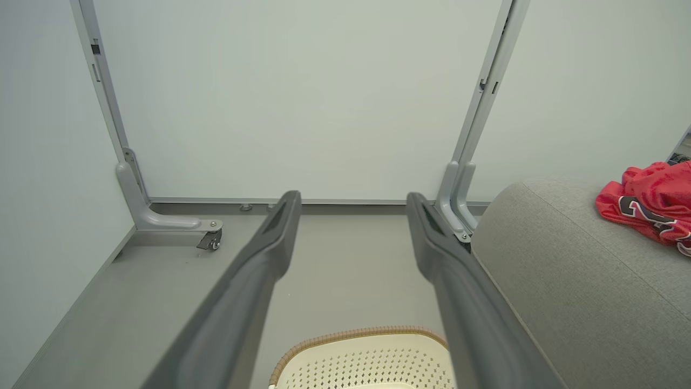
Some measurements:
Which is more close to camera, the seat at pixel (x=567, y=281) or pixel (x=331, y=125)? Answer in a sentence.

Between the seat at pixel (x=567, y=281) and pixel (x=331, y=125), the one that comes first in depth is the seat at pixel (x=567, y=281).

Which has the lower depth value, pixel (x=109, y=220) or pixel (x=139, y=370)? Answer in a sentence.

From the camera's viewpoint, the closer of pixel (x=109, y=220) and pixel (x=139, y=370) is pixel (x=139, y=370).

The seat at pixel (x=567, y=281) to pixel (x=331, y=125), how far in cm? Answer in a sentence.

The direct distance between the seat at pixel (x=567, y=281) and pixel (x=331, y=125) works out to 61.6 centimeters.

